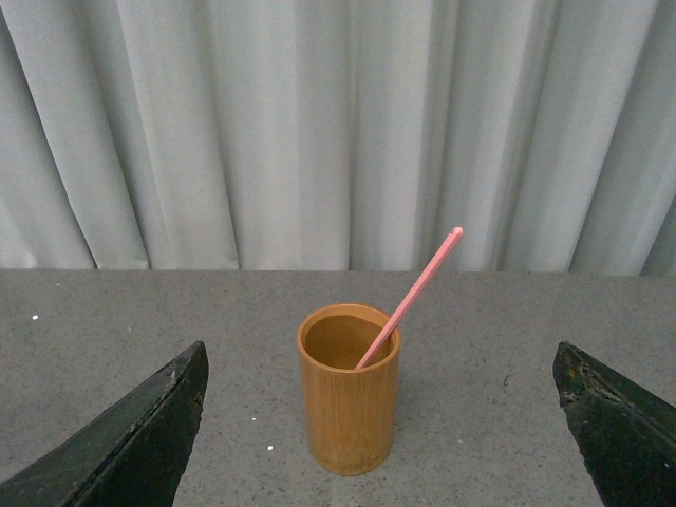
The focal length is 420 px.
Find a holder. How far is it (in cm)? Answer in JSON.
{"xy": [349, 401], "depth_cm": 31.6}
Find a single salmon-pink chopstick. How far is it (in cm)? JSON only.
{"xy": [412, 297], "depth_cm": 31.8}
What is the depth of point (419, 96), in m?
0.537
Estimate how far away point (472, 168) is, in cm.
61.2
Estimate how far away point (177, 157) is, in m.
0.547
